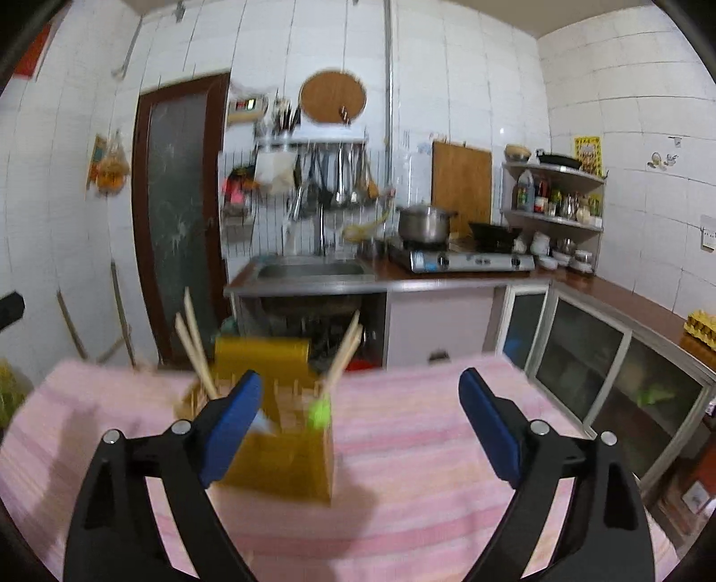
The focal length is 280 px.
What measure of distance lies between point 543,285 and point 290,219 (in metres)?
1.354

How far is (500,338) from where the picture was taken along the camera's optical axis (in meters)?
1.238

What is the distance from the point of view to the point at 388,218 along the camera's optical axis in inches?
59.00

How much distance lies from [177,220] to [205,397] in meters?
1.504

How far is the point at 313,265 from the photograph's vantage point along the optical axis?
4.146 ft

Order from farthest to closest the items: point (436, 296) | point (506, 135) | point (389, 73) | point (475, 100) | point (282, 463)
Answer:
point (506, 135) → point (475, 100) → point (389, 73) → point (436, 296) → point (282, 463)

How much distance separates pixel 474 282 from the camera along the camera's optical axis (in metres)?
1.087

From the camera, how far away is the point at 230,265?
57.15 inches

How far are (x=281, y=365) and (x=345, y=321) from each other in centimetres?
94.1

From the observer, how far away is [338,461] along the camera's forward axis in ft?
1.000

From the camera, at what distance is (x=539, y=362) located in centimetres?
128.3

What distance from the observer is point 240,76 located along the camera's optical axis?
3.569ft

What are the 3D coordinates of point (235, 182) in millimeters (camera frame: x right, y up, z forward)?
(-653, 585, 1266)

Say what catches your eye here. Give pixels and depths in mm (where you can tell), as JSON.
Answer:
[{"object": "sink", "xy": [313, 271]}, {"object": "holder", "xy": [278, 447], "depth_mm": 213}]

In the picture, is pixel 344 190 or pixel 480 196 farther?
pixel 480 196

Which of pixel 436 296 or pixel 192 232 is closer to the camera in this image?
pixel 436 296

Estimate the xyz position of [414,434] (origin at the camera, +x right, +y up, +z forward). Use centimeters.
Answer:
(7.7, -19.6, 34.4)

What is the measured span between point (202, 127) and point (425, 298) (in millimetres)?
1508
